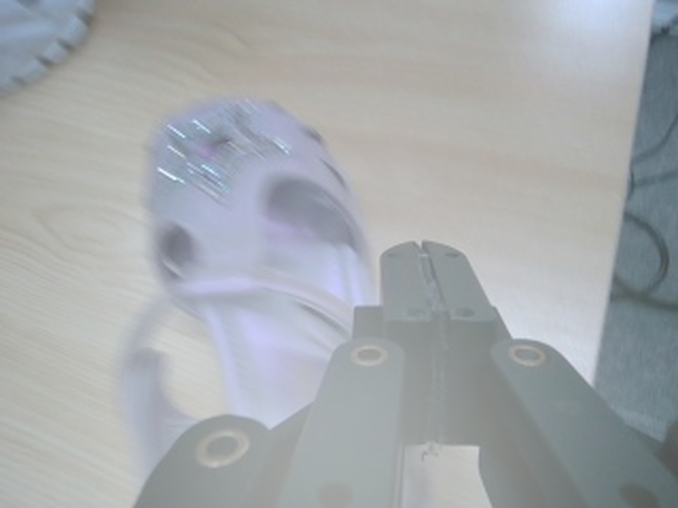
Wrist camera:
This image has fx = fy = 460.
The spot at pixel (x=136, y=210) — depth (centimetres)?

around 20.7 cm

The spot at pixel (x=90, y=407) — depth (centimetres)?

around 17.0 cm

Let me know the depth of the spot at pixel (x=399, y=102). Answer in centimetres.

around 20.9 cm

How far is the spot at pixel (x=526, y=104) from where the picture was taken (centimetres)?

around 19.6 cm

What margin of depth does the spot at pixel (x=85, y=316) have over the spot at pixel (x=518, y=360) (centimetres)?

around 12.0 cm

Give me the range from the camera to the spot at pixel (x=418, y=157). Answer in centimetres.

around 19.3 cm

